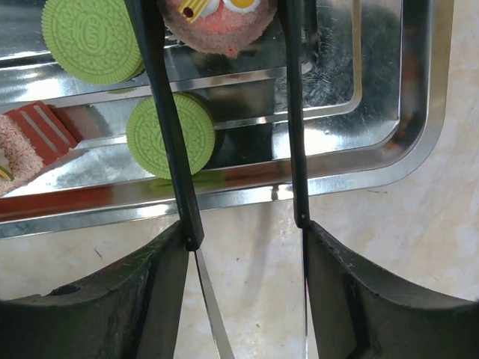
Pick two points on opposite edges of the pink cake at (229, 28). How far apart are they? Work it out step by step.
Physical size ≈ 4.0 cm
Edge pixels: (168, 28), (265, 28)
Apparent size = 265 - 168 = 97 px
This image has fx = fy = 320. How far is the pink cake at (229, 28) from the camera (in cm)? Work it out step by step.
Distance = focal length · physical size / apparent size = 320 · 4.0 / 97 = 13.2 cm
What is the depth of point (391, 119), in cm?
17.6
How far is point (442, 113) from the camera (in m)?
0.168
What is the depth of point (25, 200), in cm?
17.6
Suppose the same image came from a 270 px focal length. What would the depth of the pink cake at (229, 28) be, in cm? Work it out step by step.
Distance = focal length · physical size / apparent size = 270 · 4.0 / 97 = 11.1 cm
